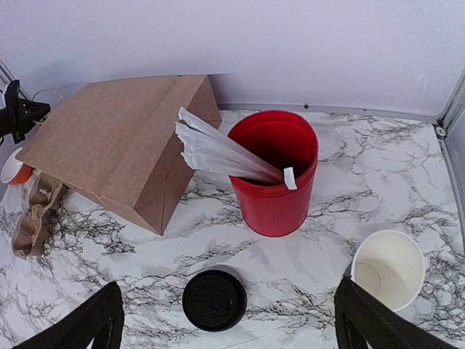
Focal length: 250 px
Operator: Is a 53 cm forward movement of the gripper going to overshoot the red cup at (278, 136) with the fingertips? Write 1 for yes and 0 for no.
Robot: 1
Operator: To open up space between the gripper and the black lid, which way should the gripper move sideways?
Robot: right
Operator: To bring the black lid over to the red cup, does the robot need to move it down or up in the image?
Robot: up
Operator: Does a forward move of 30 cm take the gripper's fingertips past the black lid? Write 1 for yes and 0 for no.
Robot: 1
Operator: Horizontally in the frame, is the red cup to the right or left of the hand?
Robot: right
